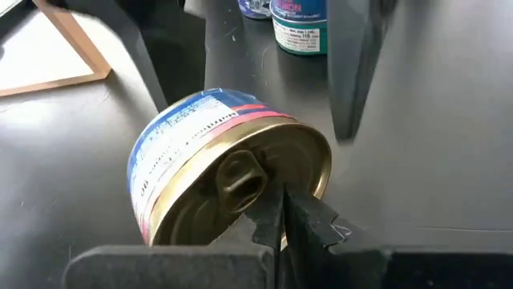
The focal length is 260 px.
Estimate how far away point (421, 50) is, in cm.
21.1
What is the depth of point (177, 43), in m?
0.12
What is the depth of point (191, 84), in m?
0.13
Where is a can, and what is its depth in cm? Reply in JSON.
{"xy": [220, 140], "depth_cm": 8.1}
